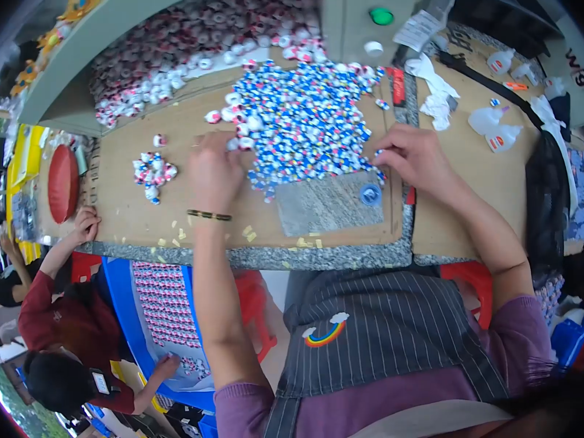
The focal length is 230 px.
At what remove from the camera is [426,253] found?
12.48 inches

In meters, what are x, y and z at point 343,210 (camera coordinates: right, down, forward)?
(0.071, -0.012, 0.308)

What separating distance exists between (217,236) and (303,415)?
23.7 centimetres

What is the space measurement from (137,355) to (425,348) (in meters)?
0.98

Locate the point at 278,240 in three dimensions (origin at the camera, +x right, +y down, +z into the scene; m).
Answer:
(-0.021, 0.033, 0.344)

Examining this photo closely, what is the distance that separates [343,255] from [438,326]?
0.18 meters

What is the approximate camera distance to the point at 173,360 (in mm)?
710

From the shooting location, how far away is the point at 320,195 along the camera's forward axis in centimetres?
31.4

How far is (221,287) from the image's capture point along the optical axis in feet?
0.93

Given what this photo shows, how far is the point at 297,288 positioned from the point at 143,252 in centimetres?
34.3

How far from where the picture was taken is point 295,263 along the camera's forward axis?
0.35 meters

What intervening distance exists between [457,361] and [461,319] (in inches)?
2.21

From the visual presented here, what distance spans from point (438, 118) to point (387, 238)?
0.724 feet

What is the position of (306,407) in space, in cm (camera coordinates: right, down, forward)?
(1.5, 19.2, 17.0)

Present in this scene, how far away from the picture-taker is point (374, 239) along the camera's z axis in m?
0.33

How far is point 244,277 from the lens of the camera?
3.405 ft

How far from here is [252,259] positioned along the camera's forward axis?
36.7 cm

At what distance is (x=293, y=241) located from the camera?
34.1cm
